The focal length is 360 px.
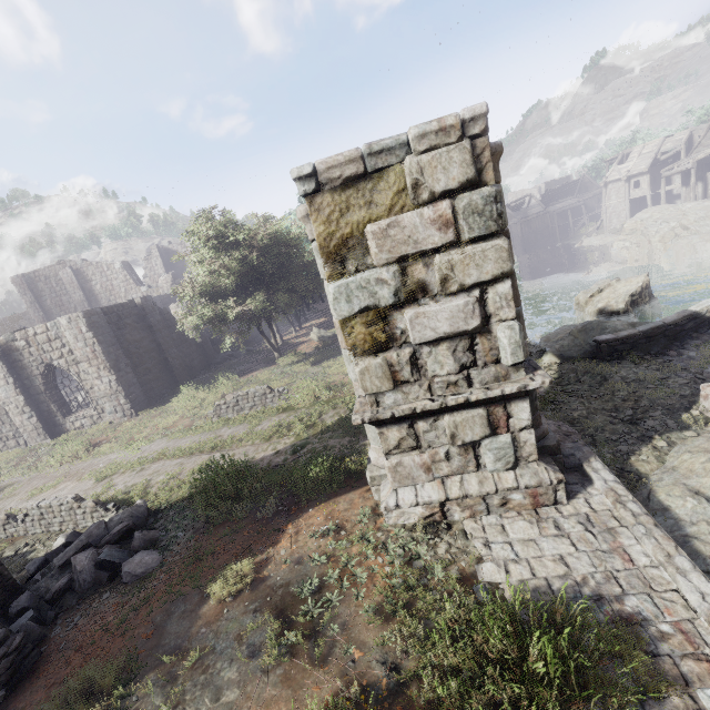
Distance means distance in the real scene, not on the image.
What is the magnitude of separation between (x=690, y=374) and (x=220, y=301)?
732 inches

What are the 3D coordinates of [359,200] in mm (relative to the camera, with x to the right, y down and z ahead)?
(68, -2115, 4852)

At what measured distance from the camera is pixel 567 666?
142 inches

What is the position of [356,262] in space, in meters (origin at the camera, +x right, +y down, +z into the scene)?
(0.02, -1.34, 5.15)

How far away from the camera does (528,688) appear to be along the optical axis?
12.2 feet

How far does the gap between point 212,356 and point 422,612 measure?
89.7ft

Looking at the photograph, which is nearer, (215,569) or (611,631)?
(611,631)

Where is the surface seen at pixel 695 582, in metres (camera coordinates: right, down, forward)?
(4.05, 2.71, 4.23)

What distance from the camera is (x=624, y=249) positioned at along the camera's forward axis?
36500 mm

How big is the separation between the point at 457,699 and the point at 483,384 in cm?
375

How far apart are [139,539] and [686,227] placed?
139ft

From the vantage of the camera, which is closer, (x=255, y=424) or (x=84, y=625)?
(x=84, y=625)

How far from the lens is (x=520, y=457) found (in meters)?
5.92

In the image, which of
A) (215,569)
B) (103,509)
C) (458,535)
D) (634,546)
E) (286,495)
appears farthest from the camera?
(103,509)

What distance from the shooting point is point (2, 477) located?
1520cm

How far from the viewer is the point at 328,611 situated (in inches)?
194

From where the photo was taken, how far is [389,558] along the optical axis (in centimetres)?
564

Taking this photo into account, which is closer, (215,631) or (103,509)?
(215,631)

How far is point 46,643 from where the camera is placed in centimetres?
611

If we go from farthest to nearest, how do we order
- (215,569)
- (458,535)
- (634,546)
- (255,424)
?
(255,424)
(215,569)
(458,535)
(634,546)

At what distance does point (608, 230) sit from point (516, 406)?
56483mm

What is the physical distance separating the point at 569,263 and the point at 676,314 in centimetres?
3818

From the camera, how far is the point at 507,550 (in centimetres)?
541
